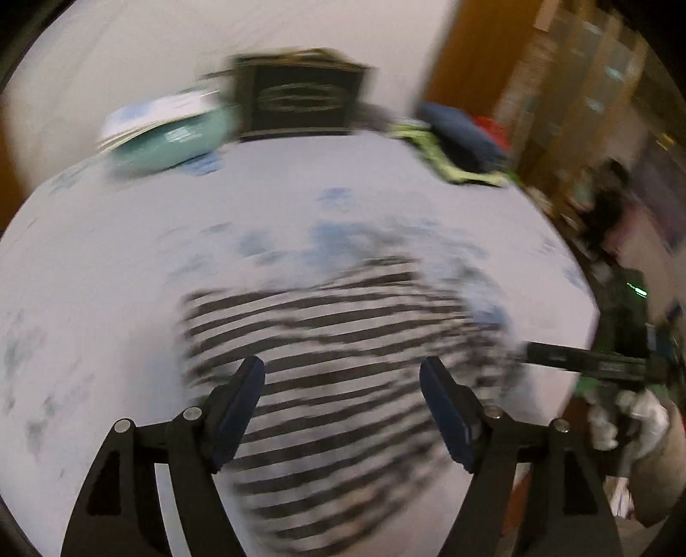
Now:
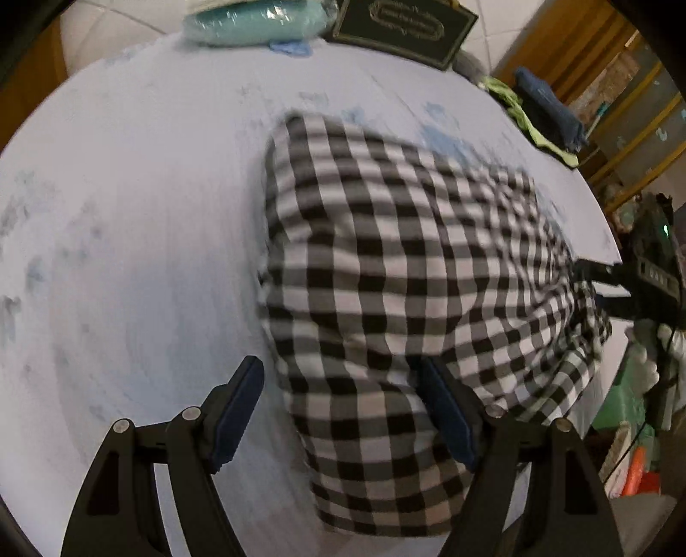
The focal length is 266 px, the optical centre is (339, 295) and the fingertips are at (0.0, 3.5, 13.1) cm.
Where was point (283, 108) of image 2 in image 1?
[194, 252]
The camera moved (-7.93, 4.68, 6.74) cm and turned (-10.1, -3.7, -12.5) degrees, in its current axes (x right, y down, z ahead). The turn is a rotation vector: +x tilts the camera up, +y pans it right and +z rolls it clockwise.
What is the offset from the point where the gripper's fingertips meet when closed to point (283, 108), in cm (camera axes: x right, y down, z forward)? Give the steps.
In image 1: (194, 252)
Lens distortion: too large to triangulate
Depth by eye ≈ 20.9 cm
Right of the camera ≈ -5.5 cm
Down from the camera ≈ -18.2 cm
Offset = (right, down, depth) - fingertips = (-5.5, -18.2, 20.9) - (0.0, 3.5, 13.1) = (-5.5, -21.7, 7.8) cm
Between the fingers? no
